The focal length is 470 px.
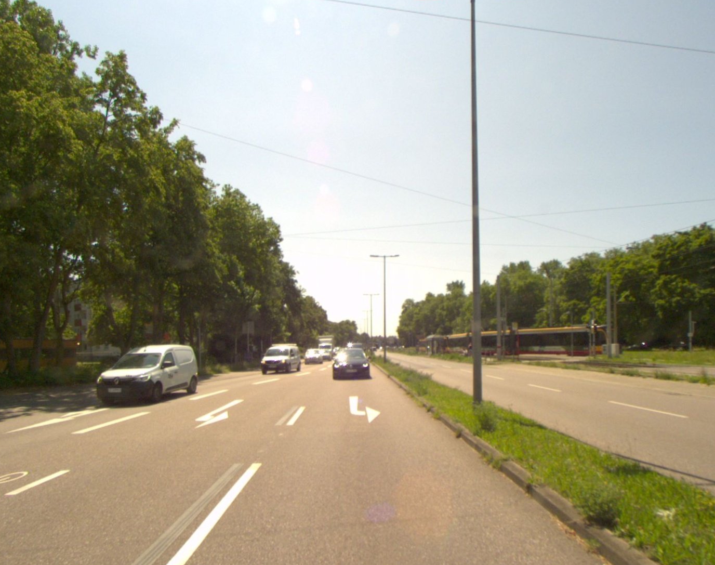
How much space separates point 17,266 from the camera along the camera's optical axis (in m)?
16.5

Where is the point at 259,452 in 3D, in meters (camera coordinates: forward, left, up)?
(7.28, 1.60, -2.74)

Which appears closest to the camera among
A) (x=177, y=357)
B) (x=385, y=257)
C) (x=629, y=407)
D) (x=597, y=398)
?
(x=629, y=407)

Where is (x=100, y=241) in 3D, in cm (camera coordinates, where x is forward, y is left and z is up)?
(2341, 1260, 186)

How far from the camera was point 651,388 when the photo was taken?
17.2 meters

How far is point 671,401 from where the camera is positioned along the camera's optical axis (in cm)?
1364

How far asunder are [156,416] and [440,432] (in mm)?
7637

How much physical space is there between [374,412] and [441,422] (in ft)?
8.31

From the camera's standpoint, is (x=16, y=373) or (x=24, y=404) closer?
(x=24, y=404)

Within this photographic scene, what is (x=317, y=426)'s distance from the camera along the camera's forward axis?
9541 millimetres

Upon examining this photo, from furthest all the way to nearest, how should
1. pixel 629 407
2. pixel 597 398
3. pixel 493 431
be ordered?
pixel 597 398, pixel 629 407, pixel 493 431

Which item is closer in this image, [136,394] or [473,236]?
[473,236]

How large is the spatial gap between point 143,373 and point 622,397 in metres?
14.8

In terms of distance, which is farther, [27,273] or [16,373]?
[16,373]

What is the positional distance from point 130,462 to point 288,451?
94.6 inches

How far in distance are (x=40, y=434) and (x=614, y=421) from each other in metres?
12.2

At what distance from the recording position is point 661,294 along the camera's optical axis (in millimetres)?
64149

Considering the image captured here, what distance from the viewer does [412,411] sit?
11.4 meters

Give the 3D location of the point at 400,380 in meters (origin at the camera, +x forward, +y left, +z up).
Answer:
(19.42, -1.78, -4.14)

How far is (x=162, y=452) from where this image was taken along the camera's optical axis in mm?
7536

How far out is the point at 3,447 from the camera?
8.38m

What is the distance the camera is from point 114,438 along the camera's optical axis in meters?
8.89

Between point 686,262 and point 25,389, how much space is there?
69439 millimetres
